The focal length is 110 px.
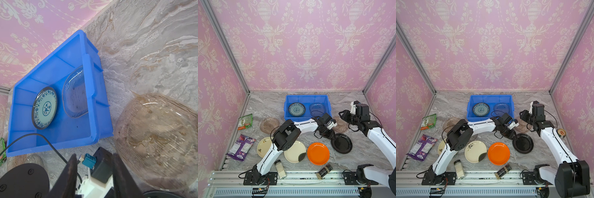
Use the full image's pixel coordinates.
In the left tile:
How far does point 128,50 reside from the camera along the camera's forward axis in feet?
0.959

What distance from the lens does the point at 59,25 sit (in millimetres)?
418

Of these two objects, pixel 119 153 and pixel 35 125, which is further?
pixel 35 125

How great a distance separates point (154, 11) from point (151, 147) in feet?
0.968

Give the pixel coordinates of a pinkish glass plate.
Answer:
(162, 140)

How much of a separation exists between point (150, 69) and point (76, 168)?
0.240m

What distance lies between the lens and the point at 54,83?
0.434 meters

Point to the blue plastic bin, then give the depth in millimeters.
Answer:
(89,56), 227 millimeters

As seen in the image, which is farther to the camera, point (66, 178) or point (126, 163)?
point (126, 163)

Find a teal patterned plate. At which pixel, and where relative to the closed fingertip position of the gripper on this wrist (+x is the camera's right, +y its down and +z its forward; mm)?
[45,108], offset (-202, -15, 328)

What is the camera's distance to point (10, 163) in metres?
0.518

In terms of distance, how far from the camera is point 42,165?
390 millimetres

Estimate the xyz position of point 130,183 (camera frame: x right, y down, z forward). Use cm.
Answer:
(1.8, 4.5, 6.5)

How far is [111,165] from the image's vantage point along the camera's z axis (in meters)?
0.079

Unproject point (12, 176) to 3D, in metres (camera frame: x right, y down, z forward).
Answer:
(-0.101, 0.085, 0.127)

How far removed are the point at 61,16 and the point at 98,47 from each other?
18.9cm

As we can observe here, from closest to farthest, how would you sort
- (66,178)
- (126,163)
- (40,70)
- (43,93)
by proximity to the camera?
(66,178)
(126,163)
(40,70)
(43,93)

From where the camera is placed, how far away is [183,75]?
0.219 metres

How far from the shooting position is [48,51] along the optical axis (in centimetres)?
52.4

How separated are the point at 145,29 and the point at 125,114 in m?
0.204
